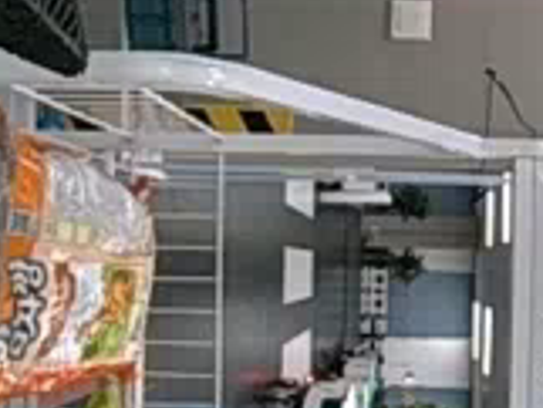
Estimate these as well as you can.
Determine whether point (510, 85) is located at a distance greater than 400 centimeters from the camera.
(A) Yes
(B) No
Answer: (B) No
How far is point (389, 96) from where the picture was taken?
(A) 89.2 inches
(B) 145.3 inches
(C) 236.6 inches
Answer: (A) 89.2 inches
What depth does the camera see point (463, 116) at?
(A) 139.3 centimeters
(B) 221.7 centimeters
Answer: (B) 221.7 centimeters
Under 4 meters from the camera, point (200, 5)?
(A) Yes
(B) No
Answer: (A) Yes
